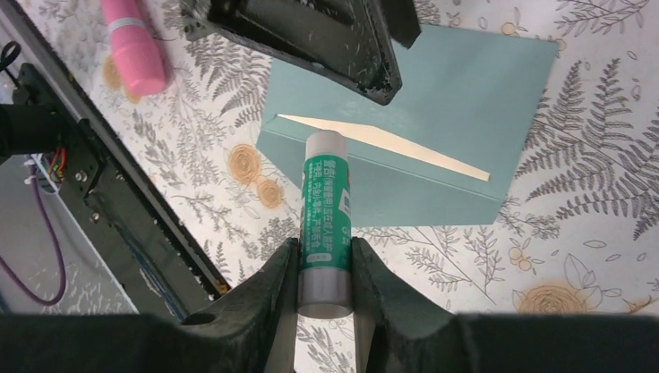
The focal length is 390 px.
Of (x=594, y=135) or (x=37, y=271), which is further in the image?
(x=37, y=271)

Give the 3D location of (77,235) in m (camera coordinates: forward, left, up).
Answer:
(0.531, 0.351, -0.069)

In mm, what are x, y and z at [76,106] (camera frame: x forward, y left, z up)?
(501, 329, 104)

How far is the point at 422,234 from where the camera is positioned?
1.022 ft

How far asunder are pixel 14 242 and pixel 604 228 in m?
0.791

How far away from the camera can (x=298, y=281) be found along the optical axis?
12.7 centimetres

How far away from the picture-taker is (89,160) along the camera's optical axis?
1.593ft

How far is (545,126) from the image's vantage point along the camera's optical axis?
26.3 centimetres

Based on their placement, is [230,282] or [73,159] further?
[73,159]

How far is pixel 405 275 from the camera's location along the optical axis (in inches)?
12.72

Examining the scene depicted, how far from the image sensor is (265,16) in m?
0.151

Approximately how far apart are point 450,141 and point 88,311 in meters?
0.552

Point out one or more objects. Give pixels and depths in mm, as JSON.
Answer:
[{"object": "glue stick", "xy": [325, 193], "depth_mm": 145}, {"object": "letter", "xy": [393, 146], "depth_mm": 313}]

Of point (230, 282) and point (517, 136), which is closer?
point (517, 136)

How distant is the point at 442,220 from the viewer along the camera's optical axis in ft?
0.992

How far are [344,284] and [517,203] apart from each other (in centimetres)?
20.0

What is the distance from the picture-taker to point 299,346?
384 millimetres

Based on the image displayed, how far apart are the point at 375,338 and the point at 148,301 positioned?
0.480 metres
